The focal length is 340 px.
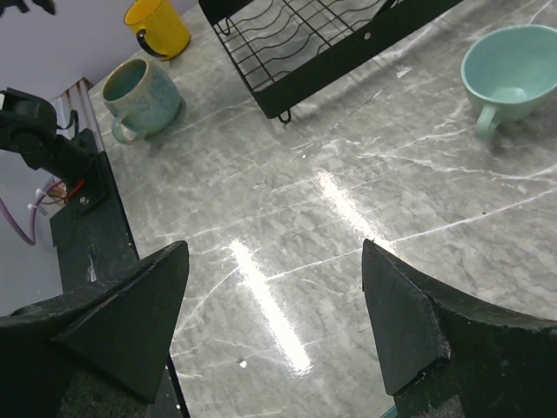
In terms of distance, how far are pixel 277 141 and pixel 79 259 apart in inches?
13.19

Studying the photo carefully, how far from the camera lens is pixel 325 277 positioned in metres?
0.349

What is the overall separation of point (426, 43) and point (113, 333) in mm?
483

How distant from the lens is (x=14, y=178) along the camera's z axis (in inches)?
27.03

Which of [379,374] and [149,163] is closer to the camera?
[379,374]

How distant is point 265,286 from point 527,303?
23.8cm

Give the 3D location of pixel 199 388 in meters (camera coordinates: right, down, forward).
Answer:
(-0.087, 0.184, 0.345)

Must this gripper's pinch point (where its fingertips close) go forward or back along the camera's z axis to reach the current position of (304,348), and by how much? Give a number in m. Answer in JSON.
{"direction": "forward", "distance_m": 0.176}

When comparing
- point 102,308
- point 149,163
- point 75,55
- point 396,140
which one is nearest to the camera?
point 102,308

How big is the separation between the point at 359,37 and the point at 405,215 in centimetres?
21.7

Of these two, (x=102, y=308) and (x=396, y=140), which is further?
(x=396, y=140)

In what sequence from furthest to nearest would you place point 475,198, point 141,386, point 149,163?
point 149,163 → point 475,198 → point 141,386

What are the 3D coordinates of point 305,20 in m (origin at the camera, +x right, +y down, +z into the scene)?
(0.033, -0.300, 0.544)

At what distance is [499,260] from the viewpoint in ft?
0.973

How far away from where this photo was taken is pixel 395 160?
37.8 centimetres

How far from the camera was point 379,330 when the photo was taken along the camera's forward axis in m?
0.118

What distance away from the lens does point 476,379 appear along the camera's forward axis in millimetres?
59

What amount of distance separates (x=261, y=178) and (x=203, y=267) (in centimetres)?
13.1

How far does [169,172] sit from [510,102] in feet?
1.411

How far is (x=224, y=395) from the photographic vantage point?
33.3cm

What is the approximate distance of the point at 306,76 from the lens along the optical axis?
1.347 feet

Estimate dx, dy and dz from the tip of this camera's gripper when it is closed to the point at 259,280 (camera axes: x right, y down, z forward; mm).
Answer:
(-22, 61, 225)

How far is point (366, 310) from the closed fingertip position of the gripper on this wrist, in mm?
204

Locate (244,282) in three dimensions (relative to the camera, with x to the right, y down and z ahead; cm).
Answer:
(-4.6, 8.3, 38.1)

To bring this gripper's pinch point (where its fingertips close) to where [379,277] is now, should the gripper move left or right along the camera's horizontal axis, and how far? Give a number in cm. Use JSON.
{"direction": "right", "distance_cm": 3.8}

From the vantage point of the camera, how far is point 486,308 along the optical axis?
0.077 metres

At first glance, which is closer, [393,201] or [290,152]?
[393,201]
